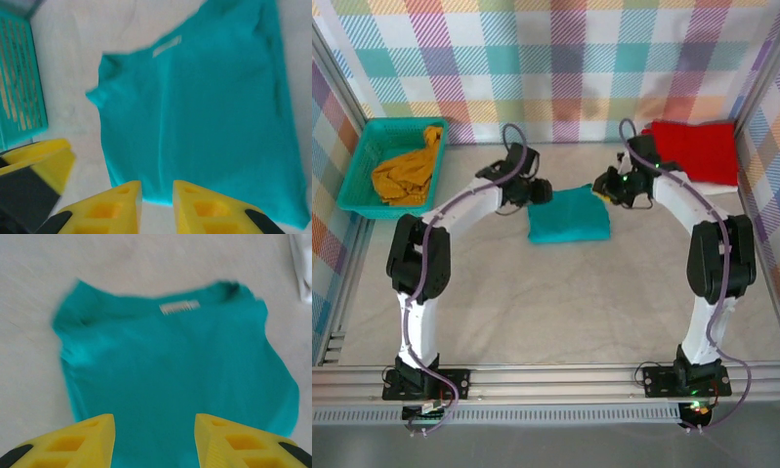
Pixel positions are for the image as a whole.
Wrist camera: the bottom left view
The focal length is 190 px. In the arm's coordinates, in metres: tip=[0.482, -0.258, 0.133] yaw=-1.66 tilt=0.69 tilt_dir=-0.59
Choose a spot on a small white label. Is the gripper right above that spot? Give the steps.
Small white label: pixel (179, 307)
Where the gripper would land: (121, 404)
Error right in the picture ≈ 0.069 m
Error up in the picture ≈ 0.102 m
Picture right, in the arm's axes = (cos(yaw), sin(yaw)) = (cos(-1.66), sin(-1.66)) = (-0.089, -0.996)
Picture up, in the arm's axes = (-sin(yaw), cos(yaw)) = (0.996, -0.089)
Move = error right × picture right + error up × picture up = 0.069 × (-0.089, -0.996) + 0.102 × (0.996, -0.089) = (0.095, -0.078) m
New position = tip + move = (0.482, -0.258) + (0.095, -0.078) = (0.577, -0.336) m
Distance to move = √(0.095² + (-0.078)²) = 0.123 m
Lined up (within 0.02 m)? 0.123 ≥ 0.02, so no
